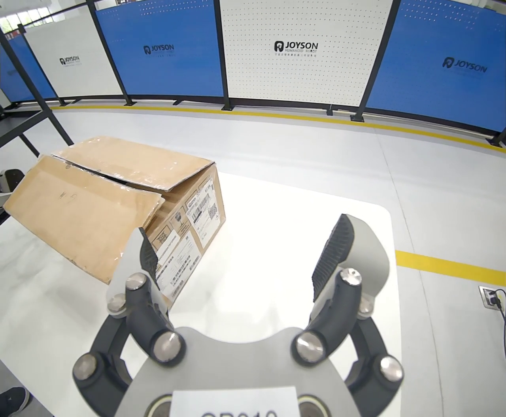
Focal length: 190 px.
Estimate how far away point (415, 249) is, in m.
1.029
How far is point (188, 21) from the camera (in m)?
1.797
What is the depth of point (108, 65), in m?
2.282
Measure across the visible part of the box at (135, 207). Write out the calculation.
Actual size ≈ 34.4 cm
Edges: (51, 155), (204, 251)
Apparent size = sqrt((204 - 51)^2 + (251 - 155)^2) = 181 px
